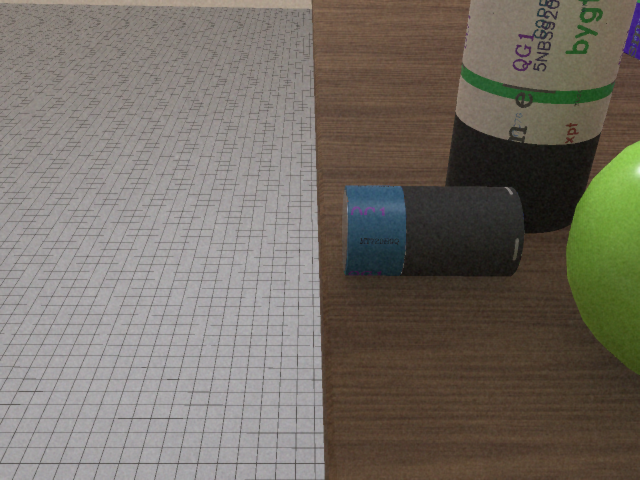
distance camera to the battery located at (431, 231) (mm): 220
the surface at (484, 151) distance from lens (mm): 259
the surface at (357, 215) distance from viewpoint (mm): 220
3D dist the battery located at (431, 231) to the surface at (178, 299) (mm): 1539
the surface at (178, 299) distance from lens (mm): 1695
